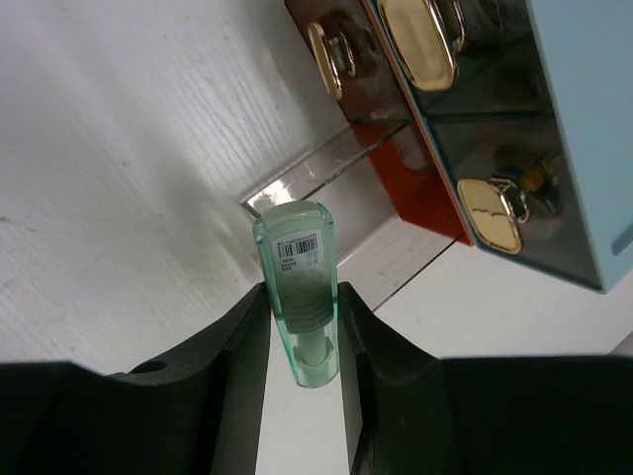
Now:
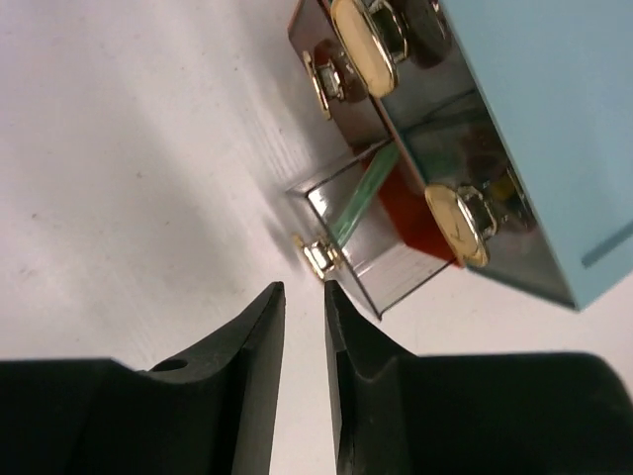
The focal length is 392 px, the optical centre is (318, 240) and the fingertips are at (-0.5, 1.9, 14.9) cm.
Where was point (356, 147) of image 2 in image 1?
[354, 123]
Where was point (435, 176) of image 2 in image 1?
[459, 165]
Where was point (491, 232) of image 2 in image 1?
[522, 220]
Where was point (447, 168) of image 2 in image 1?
[472, 159]
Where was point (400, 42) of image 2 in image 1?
[457, 32]
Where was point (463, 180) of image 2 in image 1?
[492, 172]
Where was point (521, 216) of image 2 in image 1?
[549, 203]
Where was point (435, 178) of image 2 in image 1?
[460, 167]
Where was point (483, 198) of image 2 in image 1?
[518, 190]
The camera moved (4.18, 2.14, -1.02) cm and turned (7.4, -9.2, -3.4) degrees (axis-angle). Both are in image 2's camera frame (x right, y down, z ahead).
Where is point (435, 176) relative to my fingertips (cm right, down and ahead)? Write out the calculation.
Match in image 1: (459, 165)
Lens distortion: small
Without the rotation = (459, 165) rotated by (-7.4, 9.2, 3.4) degrees = (535, 224)
Parallax in x = 535 − 435 = 100 px
Pixels from centre = 535 − 318 = 217 px
Depth = (focal length × move right − pixels from centre × move ahead) ÷ parallax = (392 × 4.18 − 217 × (-1.02)) ÷ 100 = (1638.56 − (-221.34)) ÷ 100 = 1859.9 ÷ 100 = 18.6 cm
Right of the camera = (x − centre x) × depth ÷ focal length = (435 − 318) × 18.6 ÷ 392 = 5.6 cm
Down from the camera = (y − centre y) × depth ÷ focal length = (176 − 240) × 18.6 ÷ 392 = -3.0 cm
Offset = (right, down, depth) − fingertips = (5.6, -3.0, 18.6) − (-0.5, 1.9, 14.9) = (6.1, -4.9, 3.7) cm
Between the fingers? no
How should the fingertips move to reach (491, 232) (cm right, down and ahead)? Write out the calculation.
Match in image 1: (522, 220)
Lens distortion: small
Without the rotation = (522, 220) rotated by (-7.4, 9.2, 3.4) degrees = (611, 287)
Parallax in x = 611 − 491 = 120 px
Pixels from centre = 611 − 318 = 293 px
Depth = (focal length × move right − pixels from centre × move ahead) ÷ parallax = (392 × 4.18 − 293 × (-1.02)) ÷ 120 = (1638.56 − (-298.86)) ÷ 120 = 1937.42 ÷ 120 = 16.1 cm
Right of the camera = (x − centre x) × depth ÷ focal length = (491 − 318) × 16.1 ÷ 392 = 7.1 cm
Down from the camera = (y − centre y) × depth ÷ focal length = (232 − 240) × 16.1 ÷ 392 = -0.3 cm
Offset = (right, down, depth) − fingertips = (7.1, -0.3, 16.1) − (-0.5, 1.9, 14.9) = (7.6, -2.2, 1.2) cm
Between the fingers? no
